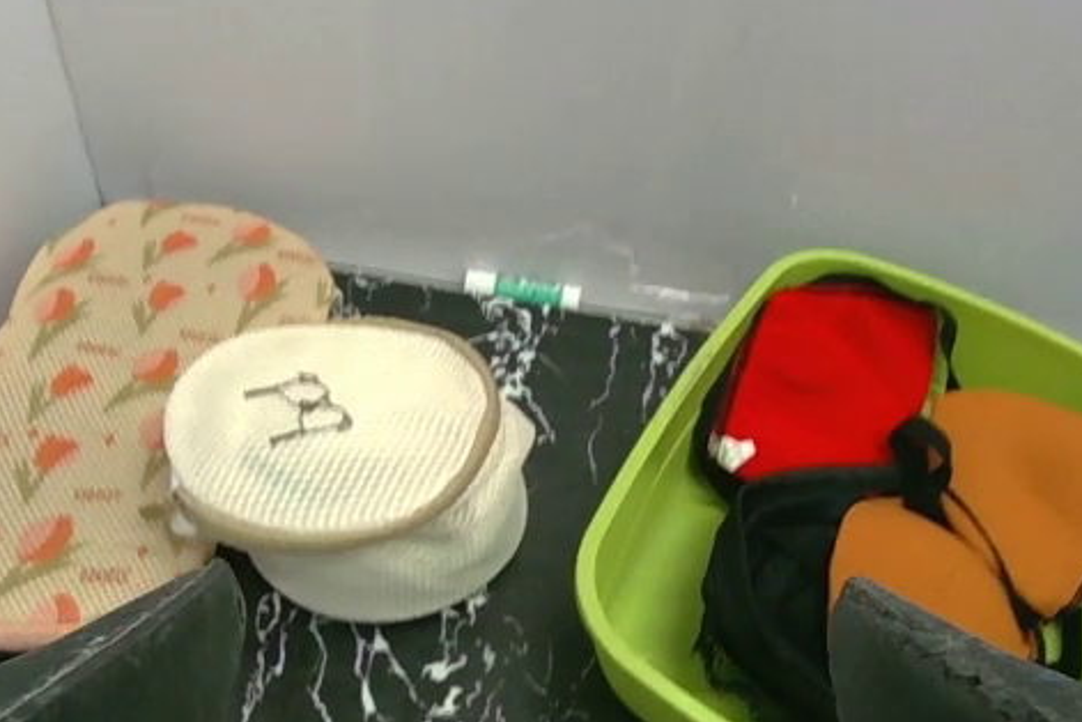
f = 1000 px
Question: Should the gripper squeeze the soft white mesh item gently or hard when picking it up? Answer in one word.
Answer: Gently

Question: I'm about to grab the object at pixel column 391, row 564. How wide is it? A rough figure will do. Use a full sentence.
Answer: The real width of the object at pixel column 391, row 564 is roughly 158 mm.

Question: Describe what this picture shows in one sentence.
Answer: Between two dark gripper fingers, a white mesh item and a tulip-patterned piece sit on a black marbled surface beside a green bin holding red, black and orange fabric items.

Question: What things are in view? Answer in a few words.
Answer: Tulip-patterned item, white mesh item, green-and-white marker, green bin, fabric items, gripper fingers

